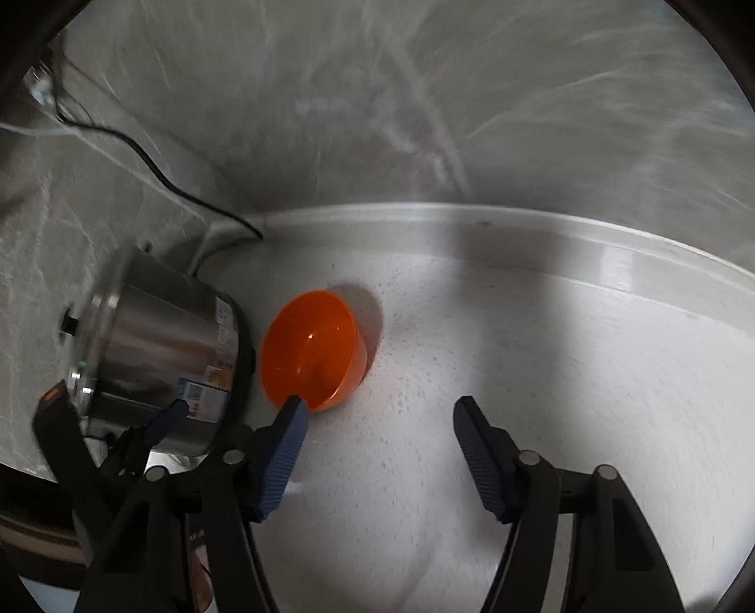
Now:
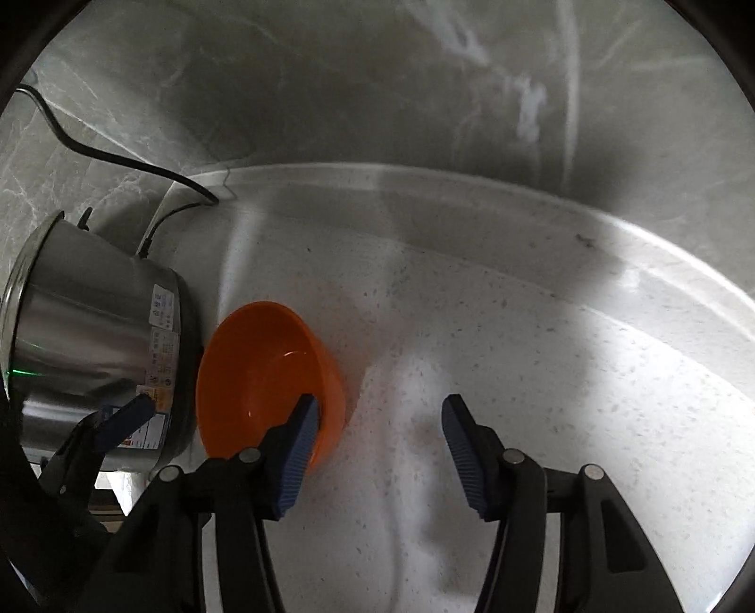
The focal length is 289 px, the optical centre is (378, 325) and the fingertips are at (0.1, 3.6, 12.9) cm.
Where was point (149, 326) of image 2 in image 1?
[217, 325]
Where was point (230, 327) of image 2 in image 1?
[287, 312]
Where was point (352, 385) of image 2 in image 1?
[376, 357]
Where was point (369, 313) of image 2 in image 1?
[386, 305]
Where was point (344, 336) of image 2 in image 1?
[367, 322]
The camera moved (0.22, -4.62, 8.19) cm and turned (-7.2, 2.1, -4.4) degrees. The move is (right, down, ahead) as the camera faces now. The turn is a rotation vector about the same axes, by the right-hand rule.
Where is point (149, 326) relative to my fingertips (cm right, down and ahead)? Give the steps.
Match in image 1: (217, 325)
Lens distortion: too large to triangulate
Depth ≈ 17.6 cm
Right of the camera ≈ -18.1 cm
Down from the camera ≈ 0.1 cm
Offset = (right, down, depth) − fingertips = (-18.1, 0.1, 17.6) − (0.1, 3.6, 12.9) = (-18.2, -3.5, 4.7) cm
Between the fingers? no
